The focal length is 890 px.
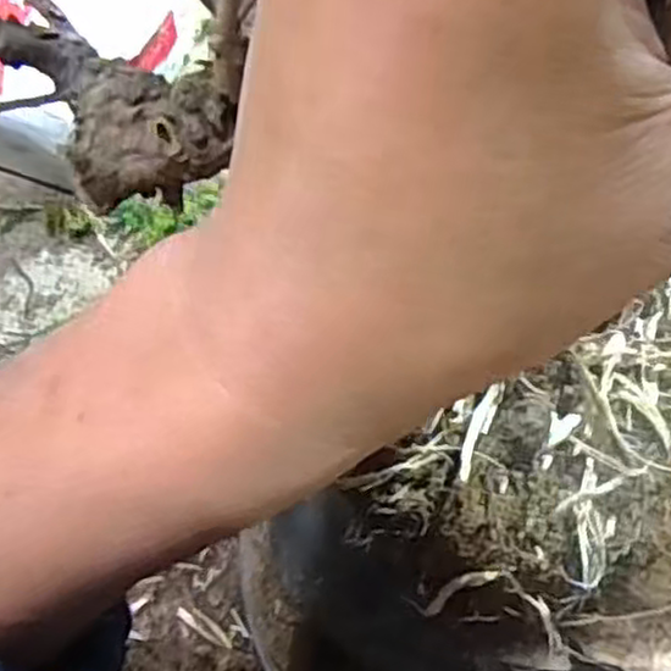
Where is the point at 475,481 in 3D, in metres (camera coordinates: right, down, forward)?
(0.041, 0.043, 0.256)

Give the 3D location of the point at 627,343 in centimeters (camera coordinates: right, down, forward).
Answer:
(9.1, 0.3, 27.6)

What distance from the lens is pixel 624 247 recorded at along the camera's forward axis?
13.2 centimetres

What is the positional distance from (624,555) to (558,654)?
0.035 metres

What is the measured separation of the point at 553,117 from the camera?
0.116 metres

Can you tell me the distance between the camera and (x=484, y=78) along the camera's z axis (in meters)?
0.111

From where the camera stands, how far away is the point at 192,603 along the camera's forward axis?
16.56 inches

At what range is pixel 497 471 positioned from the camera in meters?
0.258

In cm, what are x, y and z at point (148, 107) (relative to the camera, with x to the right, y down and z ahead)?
(-3.9, -4.7, 19.2)

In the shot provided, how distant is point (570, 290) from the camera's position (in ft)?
0.436

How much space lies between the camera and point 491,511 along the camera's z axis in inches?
9.97

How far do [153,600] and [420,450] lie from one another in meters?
0.217

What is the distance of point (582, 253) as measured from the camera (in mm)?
129

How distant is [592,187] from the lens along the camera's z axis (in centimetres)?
12.3

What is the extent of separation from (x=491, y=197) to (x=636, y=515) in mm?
165
